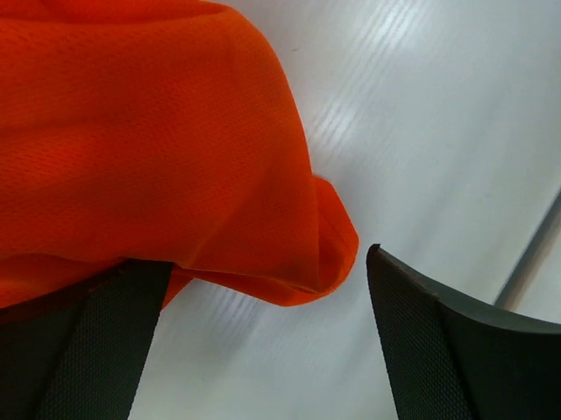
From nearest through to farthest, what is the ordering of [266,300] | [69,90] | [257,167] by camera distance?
[69,90], [257,167], [266,300]

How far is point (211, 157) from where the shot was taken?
0.341 ft

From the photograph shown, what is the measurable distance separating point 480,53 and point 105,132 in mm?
195

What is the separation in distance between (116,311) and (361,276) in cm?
13.1

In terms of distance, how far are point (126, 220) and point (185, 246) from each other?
1.9cm

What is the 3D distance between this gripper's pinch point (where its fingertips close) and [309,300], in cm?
3.6

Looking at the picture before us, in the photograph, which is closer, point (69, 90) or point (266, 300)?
point (69, 90)

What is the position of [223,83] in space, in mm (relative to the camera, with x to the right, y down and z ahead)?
(-17, -39, 103)

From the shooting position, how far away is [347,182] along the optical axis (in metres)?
0.18

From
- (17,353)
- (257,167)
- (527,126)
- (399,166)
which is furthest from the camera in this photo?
(527,126)

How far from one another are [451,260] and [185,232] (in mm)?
174

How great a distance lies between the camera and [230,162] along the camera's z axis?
0.11m

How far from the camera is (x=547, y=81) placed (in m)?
0.21

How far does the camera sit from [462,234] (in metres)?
0.21

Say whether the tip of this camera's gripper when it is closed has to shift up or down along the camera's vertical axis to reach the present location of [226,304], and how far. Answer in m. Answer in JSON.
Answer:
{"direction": "down", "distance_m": 0.028}

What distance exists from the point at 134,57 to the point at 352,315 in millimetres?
165

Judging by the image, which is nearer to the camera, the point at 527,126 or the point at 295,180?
the point at 295,180

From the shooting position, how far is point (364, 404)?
21.3 cm

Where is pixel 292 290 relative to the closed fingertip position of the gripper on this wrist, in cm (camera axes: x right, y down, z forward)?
(1.1, 1.9, 0.6)

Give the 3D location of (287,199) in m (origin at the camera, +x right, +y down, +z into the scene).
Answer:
(0.003, -0.005, 0.125)

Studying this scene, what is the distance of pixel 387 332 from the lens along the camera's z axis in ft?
0.39

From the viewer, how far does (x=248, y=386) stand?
0.18 metres

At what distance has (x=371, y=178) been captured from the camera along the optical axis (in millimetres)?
180

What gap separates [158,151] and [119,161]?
0.41 inches

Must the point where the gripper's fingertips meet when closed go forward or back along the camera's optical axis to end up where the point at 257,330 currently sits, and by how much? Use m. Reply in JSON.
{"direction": "forward", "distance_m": 0.027}

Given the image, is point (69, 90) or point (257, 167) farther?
point (257, 167)

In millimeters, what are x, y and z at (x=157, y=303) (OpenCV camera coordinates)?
(-48, 35, 133)
